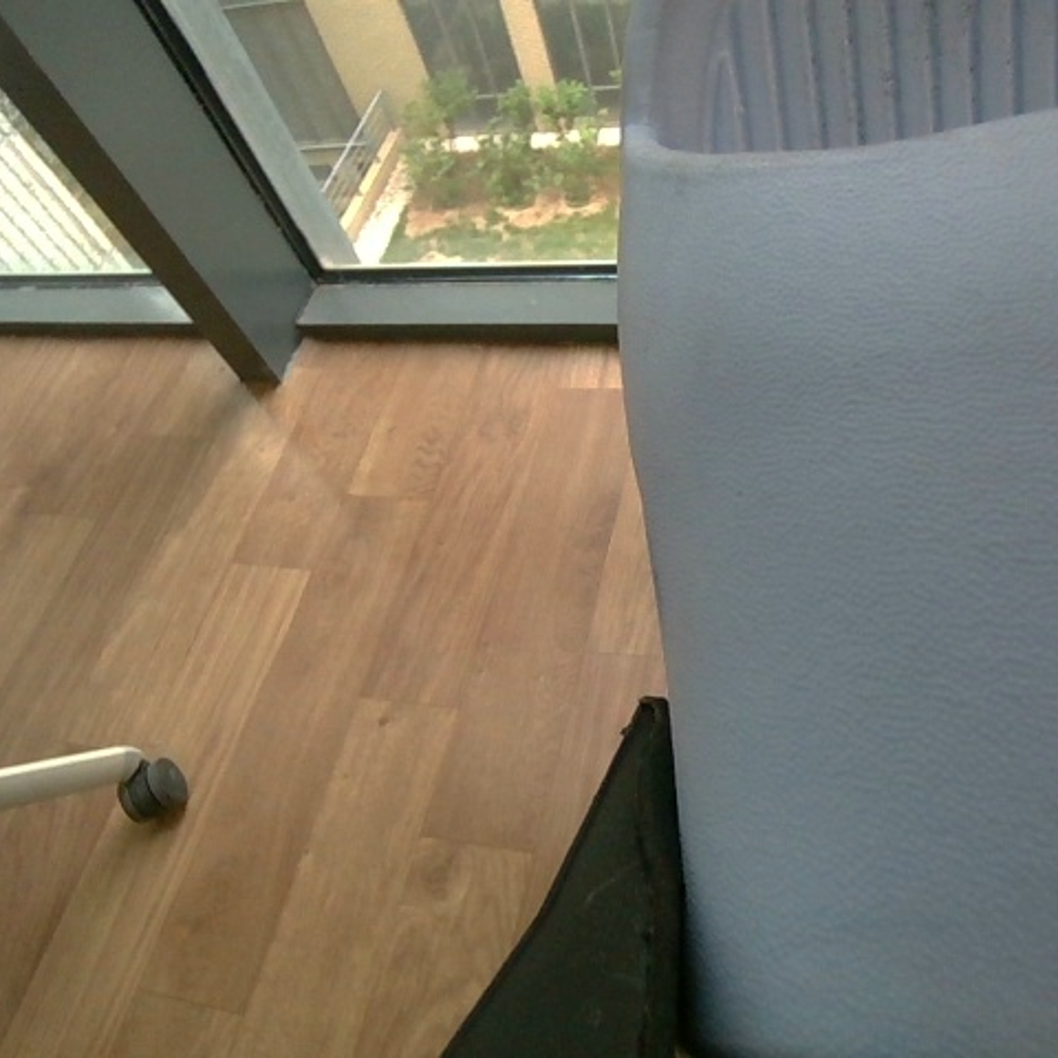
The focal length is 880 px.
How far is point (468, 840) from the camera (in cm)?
69.6
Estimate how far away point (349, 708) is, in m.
0.784
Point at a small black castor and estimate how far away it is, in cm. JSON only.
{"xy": [155, 792], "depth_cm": 72.7}
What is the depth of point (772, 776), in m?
0.069
